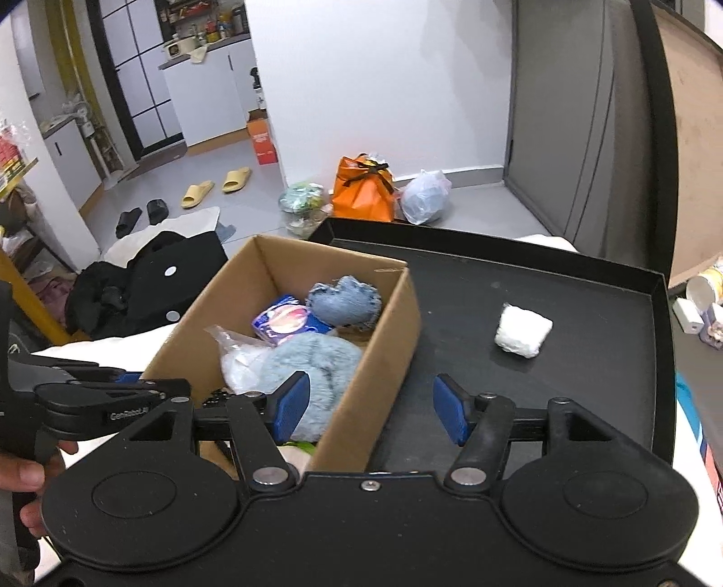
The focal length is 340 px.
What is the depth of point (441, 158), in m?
1.241
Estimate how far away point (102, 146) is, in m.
1.932
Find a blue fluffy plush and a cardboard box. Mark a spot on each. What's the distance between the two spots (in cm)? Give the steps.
Blue fluffy plush: pixel (352, 302), depth: about 27.1 cm
Cardboard box: pixel (257, 125), depth: about 152.8 cm
Offset across the image: about 107.4 cm
Depth offset = 152.8 - 27.1 = 125.7 cm
Straight-line distance = sqrt(offset across the image^2 + depth offset^2) = sqrt(107.4^2 + 125.7^2) = 165.3 cm
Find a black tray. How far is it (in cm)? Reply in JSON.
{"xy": [606, 355], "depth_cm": 25.6}
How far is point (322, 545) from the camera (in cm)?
4.1
